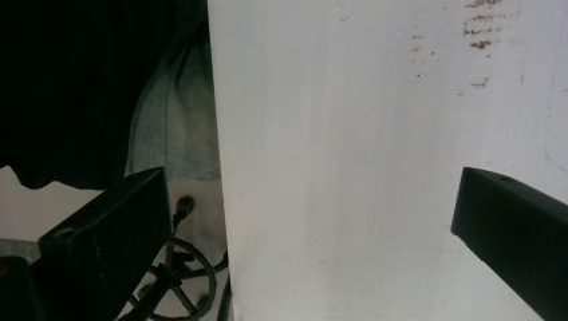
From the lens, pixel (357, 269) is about thirty centimetres away.
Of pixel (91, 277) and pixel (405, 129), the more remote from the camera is pixel (405, 129).
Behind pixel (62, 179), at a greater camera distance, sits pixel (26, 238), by seventy-six centimetres.
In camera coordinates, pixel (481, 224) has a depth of nine centimetres.
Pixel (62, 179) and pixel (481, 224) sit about forty-three centimetres from each other.
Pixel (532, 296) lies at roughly seven centimetres from the camera.
